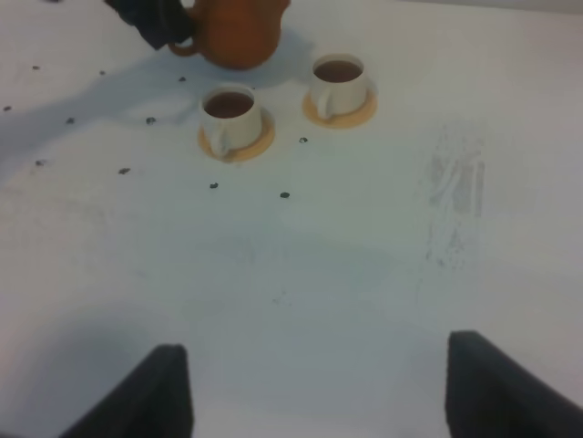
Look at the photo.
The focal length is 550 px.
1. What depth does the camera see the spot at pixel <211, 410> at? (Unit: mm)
Approx. 361 millimeters
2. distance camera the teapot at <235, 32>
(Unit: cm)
Approx. 51.2 centimeters
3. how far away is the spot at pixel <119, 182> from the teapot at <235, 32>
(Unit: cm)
Approx. 17.5 centimeters
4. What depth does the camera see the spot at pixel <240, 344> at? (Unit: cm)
Approx. 39.0 centimeters
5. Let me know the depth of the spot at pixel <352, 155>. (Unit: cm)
Approx. 51.1 centimeters
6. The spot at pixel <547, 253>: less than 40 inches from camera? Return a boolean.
True
